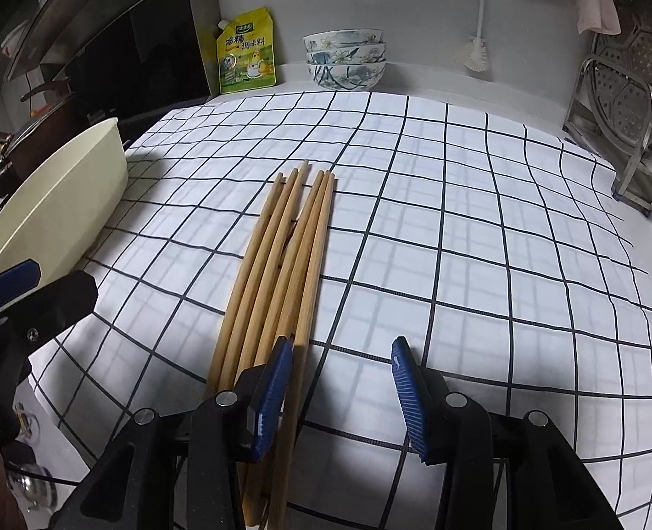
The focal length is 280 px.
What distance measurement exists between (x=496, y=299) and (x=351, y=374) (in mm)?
92

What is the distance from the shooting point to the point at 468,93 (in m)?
0.368

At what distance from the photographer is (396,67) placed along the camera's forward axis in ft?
1.269

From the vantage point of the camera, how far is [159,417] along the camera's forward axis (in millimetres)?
64

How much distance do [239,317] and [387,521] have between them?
0.396ft

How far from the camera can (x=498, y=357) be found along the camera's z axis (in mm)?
117

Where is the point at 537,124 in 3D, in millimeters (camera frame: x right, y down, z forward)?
(346, -243, 327)

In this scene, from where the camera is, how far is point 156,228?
20.6 cm

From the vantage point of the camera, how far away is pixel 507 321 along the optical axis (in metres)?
0.129

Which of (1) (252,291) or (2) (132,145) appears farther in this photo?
(2) (132,145)

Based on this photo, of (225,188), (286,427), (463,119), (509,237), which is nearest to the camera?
(286,427)

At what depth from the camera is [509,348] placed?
0.119 metres

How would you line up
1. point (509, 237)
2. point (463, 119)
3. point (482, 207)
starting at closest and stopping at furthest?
point (509, 237) → point (482, 207) → point (463, 119)

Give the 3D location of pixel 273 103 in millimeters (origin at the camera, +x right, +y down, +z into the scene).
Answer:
(-74, -221, 337)

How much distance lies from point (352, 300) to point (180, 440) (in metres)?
0.107

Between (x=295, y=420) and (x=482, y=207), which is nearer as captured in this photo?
(x=295, y=420)

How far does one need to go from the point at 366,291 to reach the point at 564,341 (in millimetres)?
123

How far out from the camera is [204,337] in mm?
140

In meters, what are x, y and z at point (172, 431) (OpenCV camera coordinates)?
(-0.048, 0.049, 0.065)

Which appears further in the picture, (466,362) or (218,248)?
(218,248)

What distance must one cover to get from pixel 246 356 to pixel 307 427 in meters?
0.044

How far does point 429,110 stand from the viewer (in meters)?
0.272

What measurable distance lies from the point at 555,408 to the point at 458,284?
9.1 cm
